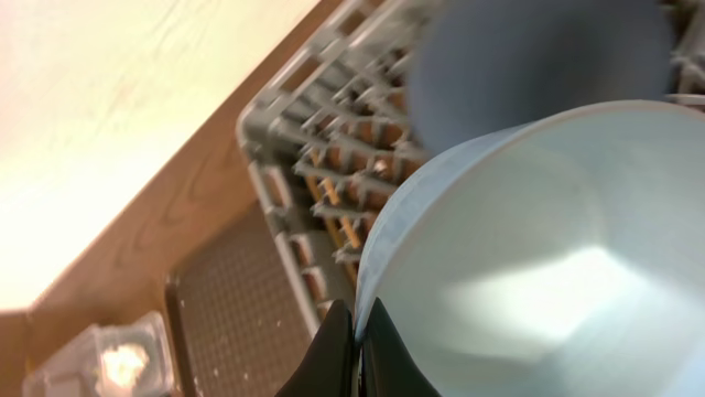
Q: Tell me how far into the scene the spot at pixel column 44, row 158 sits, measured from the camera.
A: 58.0 cm.
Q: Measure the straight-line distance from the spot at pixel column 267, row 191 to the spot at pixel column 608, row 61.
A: 32.2 cm.
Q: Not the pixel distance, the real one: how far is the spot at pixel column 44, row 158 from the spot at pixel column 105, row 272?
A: 32.3 cm.
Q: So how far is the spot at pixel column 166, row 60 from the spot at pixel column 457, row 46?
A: 42.2 cm.
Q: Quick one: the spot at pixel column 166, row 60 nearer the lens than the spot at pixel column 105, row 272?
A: Yes.
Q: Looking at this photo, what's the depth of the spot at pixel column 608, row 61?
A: 23.9 cm.
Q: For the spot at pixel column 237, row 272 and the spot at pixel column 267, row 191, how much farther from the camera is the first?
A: 15.0 cm.
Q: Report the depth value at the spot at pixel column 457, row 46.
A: 28.3 cm.
